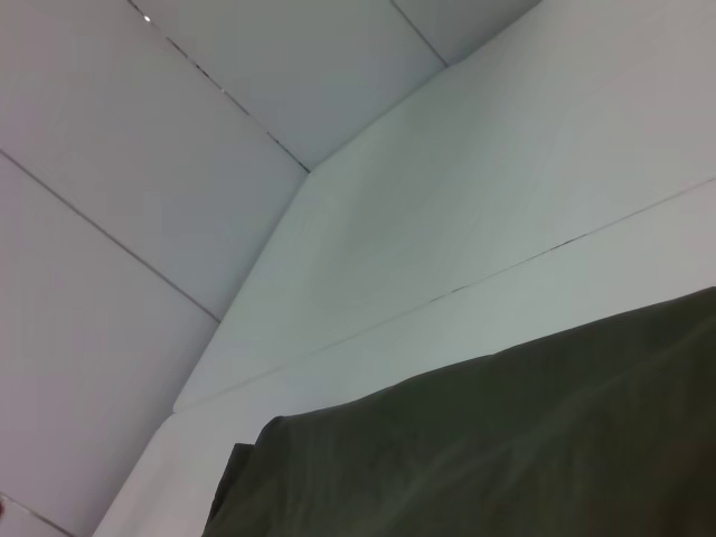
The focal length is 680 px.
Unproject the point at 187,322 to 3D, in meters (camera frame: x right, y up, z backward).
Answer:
(-0.311, -0.089, -1.191)

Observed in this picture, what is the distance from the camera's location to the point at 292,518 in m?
0.550

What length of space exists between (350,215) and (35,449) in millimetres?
573

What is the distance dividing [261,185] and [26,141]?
1.408ft

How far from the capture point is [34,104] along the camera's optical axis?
1105 millimetres

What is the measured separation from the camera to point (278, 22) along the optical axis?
118.6 cm

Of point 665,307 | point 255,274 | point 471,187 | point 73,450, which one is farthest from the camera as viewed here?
point 255,274

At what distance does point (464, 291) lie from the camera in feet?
2.015

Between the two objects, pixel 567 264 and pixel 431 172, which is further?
pixel 431 172

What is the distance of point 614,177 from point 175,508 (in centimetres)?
59.8

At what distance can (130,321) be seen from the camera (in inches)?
44.39

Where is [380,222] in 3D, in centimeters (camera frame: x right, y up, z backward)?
(2.2, 6.7, -91.4)

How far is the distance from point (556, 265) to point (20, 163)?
89.3 centimetres

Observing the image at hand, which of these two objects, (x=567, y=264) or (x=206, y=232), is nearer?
(x=567, y=264)

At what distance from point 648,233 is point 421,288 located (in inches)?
10.17

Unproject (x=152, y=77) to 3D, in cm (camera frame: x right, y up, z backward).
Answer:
(-39.0, 35.7, -125.6)

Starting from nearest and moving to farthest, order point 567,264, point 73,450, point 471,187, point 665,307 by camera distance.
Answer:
point 665,307
point 567,264
point 471,187
point 73,450

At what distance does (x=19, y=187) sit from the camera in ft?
3.510

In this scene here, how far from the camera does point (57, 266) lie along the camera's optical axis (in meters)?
1.078

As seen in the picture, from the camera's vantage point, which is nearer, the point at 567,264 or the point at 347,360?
the point at 567,264

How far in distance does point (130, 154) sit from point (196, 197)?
0.135 meters

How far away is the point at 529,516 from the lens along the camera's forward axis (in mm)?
362

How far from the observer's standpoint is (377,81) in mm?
1224
